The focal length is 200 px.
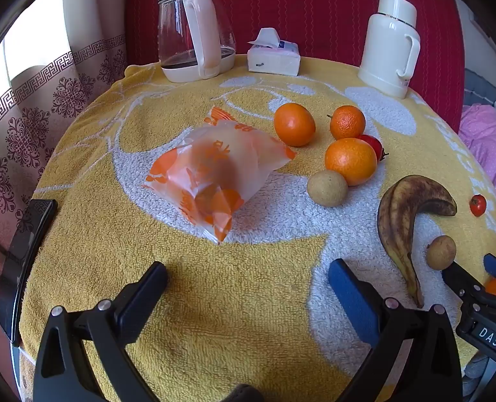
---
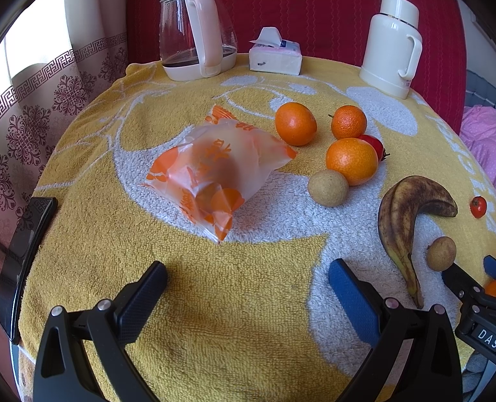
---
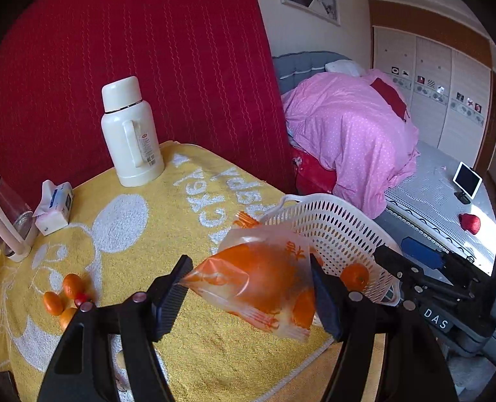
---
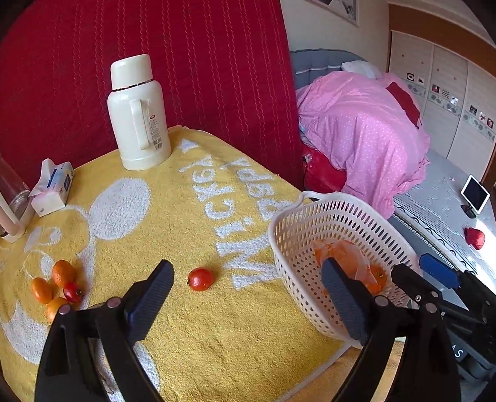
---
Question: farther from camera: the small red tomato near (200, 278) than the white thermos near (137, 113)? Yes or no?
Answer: No.

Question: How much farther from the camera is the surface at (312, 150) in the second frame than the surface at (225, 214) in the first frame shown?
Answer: 6.6cm.

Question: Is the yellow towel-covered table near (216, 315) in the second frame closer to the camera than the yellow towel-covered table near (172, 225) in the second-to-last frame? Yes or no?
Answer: Yes.

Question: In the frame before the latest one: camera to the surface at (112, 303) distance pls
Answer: 20.0cm.

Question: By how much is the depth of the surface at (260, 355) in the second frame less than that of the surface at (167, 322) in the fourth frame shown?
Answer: 9.6cm.

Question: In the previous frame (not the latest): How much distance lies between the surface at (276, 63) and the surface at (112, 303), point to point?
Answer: 154.2cm.

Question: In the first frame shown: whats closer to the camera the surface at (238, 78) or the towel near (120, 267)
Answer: The towel near (120, 267).

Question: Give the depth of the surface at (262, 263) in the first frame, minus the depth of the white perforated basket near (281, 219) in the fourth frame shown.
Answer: -8.7cm.

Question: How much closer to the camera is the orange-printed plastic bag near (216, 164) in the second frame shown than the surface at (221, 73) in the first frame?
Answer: 20.1cm.

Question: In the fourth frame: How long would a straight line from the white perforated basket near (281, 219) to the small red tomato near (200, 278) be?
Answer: 10.7cm.

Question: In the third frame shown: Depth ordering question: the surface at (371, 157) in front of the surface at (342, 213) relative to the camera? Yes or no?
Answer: No.

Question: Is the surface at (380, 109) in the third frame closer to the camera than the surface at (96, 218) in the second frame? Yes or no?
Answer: No.

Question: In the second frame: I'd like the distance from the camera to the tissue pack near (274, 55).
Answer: 27.0cm.

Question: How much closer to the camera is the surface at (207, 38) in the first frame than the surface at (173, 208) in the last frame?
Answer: 9.4cm.

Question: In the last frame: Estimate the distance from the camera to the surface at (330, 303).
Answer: 19.1cm.

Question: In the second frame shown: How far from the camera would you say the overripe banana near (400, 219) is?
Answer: 10.0cm.

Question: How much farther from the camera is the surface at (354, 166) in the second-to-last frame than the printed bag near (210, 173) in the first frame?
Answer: 81.9cm.

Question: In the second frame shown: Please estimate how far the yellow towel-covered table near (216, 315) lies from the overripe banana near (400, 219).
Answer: 12.6cm.

